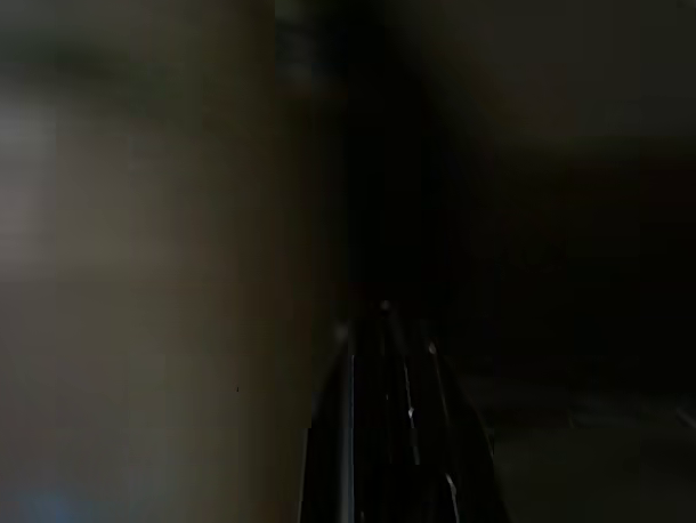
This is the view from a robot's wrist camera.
Input: Give the depth of the surface at (346, 488) relative to the camera.
1. 6.6 cm 2. 12.5 cm 3. 3.5 cm
Output: 1
Input: Not the pixel distance, the real one: how far is the surface at (304, 507) from the surface at (346, 488)?
Output: 0.8 cm
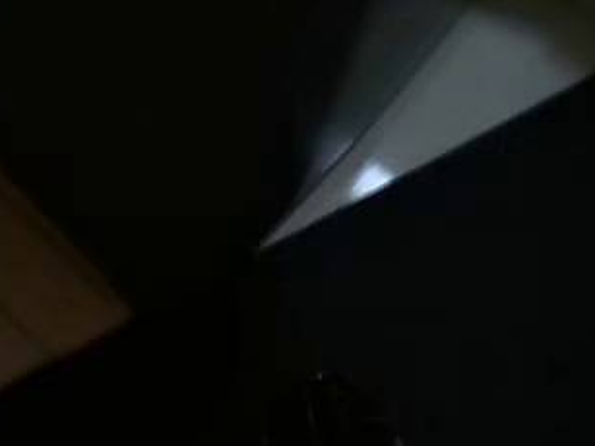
Input: Give the depth of the surface at (55, 324) relative to the camera.
1. 30.8 cm 2. 65.3 cm
Output: 2
Input: Not the pixel distance, the real one: how far is the surface at (520, 57) from the surface at (344, 390)?
1. 65.8 cm 2. 119.3 cm 3. 392.0 cm 4. 216.3 cm
Output: 1
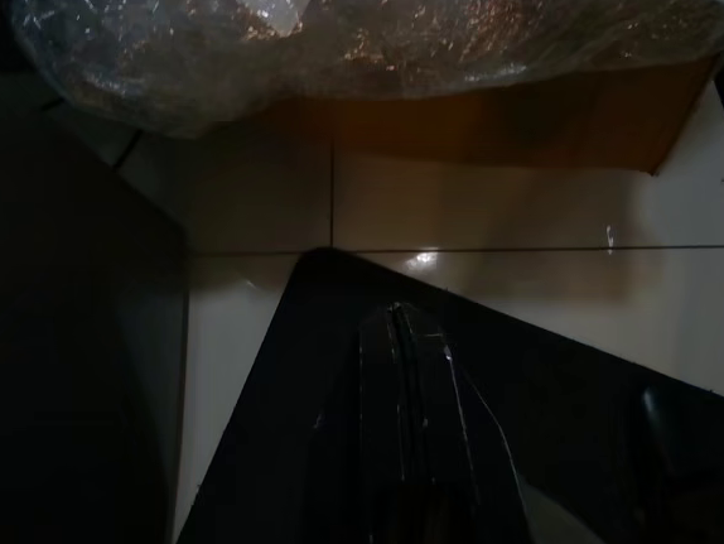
Input: Give the depth of the surface at (355, 82) relative to the camera.
1. 69.8 cm 2. 36.5 cm
Output: 2
Input: Not the pixel distance, the real one: how far is the surface at (442, 475) from the surface at (49, 51)?
1. 40.2 cm 2. 11.7 cm 3. 21.7 cm 4. 6.3 cm
Output: 1
